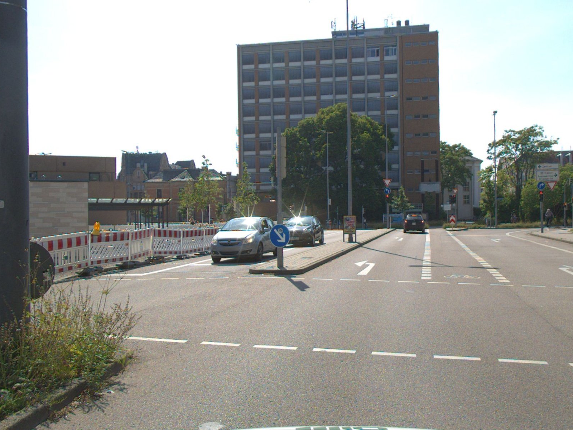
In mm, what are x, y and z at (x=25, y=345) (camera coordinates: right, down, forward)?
(-2157, 1031, 4888)

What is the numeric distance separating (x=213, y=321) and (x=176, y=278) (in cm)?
667

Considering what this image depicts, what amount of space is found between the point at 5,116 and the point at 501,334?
6.18 meters

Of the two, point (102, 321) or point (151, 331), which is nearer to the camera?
point (102, 321)

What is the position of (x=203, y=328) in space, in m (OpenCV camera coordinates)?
(-1.12, 1.46, 7.88)

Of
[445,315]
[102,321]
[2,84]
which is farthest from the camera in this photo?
[445,315]

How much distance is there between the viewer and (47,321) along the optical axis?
5755 millimetres

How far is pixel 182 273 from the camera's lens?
16.3 metres

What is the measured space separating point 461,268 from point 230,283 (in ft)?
23.6

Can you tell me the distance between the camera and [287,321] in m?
8.43

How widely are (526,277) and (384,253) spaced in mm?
8405

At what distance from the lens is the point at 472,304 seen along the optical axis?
9834 millimetres

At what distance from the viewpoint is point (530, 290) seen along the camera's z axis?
11724 mm

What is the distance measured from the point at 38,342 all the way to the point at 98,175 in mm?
57130

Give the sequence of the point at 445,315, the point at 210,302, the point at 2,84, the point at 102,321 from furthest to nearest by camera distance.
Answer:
the point at 210,302
the point at 445,315
the point at 102,321
the point at 2,84

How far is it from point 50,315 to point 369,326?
14.0 ft

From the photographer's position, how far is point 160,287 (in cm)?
1289

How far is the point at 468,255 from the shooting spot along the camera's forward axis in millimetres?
21675

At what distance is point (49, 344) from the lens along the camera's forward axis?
5.19 metres

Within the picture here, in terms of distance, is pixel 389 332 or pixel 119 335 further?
pixel 389 332

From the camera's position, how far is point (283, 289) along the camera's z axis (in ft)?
39.6

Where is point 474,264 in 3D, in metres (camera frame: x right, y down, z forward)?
(5.83, 1.46, 17.73)

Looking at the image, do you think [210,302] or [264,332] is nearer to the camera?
[264,332]
